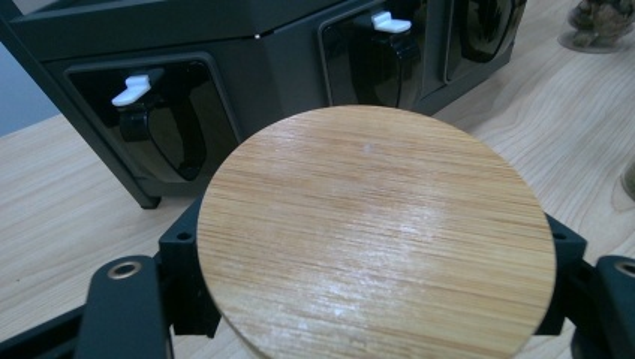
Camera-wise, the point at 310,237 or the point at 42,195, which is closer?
point at 310,237
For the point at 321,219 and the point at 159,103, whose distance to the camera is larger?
point at 159,103
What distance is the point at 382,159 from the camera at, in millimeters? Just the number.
77
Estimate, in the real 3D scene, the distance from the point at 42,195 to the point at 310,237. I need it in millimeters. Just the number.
342
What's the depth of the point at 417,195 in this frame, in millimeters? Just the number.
71
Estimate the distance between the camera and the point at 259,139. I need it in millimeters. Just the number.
84
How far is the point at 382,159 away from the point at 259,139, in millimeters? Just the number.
32
